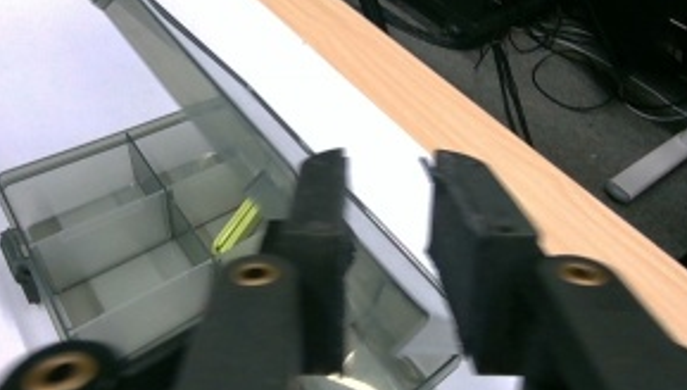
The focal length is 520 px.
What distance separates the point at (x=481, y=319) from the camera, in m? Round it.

Approximately 0.08m

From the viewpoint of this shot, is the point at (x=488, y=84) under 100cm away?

No

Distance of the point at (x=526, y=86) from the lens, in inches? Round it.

Approximately 62in

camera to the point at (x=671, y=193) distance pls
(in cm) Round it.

Approximately 135cm

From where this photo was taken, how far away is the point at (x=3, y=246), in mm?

Approximately 239mm

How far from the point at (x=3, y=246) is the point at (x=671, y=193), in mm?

Approximately 1507mm

